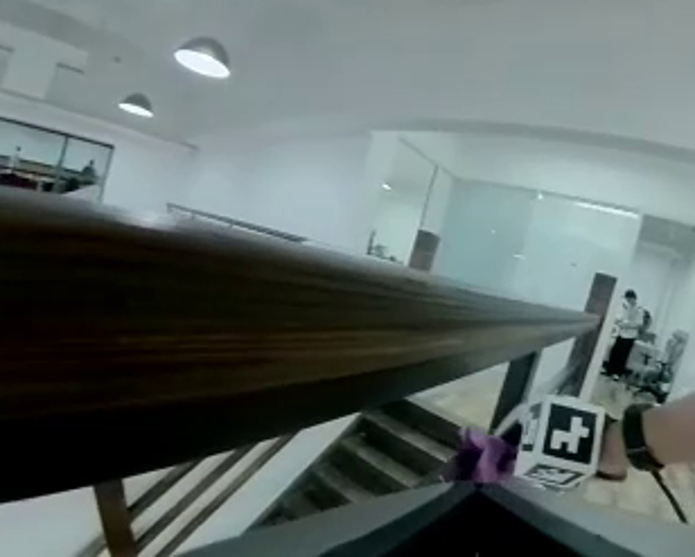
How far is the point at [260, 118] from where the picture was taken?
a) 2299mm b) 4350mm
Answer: b
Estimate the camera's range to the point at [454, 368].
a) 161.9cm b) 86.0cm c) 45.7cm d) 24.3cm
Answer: d
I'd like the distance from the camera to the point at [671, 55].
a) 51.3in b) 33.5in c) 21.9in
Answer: a
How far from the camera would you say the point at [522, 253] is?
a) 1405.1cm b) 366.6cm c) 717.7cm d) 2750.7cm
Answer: b
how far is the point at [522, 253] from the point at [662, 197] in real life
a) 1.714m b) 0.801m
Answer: a
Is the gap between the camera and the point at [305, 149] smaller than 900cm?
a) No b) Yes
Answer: b
